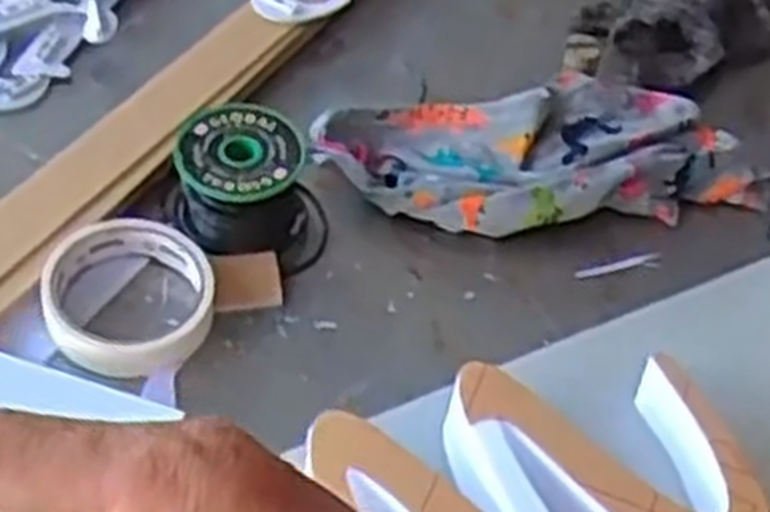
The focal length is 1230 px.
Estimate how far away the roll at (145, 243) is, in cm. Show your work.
Edge pixels: (39, 296), (215, 296)
Physical span ≈ 9.5 cm
Apparent span = 215 - 39 = 176 px
Distance from the camera = focal length * physical span / apparent span = 1230 * 9.5 / 176 = 66.4 cm
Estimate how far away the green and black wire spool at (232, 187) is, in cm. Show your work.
Edge pixels: (240, 102), (240, 253)
Physical span ≈ 8.6 cm
Apparent span = 253 - 102 = 151 px
Distance from the camera = focal length * physical span / apparent span = 1230 * 8.6 / 151 = 70.1 cm
